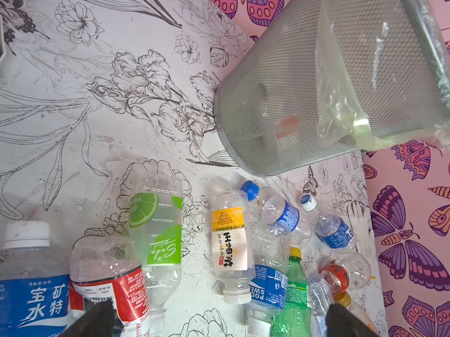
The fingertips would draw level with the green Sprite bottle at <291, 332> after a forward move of 14.8 cm.
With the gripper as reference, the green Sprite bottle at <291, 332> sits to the right.
